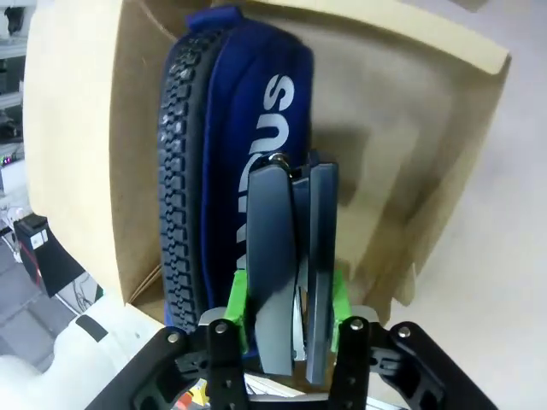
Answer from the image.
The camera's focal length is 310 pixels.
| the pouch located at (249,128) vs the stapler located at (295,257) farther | The pouch |
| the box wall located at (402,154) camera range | 8 in |
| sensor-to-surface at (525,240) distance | 7 in |
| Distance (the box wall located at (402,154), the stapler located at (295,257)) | 5 in |
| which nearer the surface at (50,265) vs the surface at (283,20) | The surface at (283,20) |
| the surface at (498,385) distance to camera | 9 in |
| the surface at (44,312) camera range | 102 in |
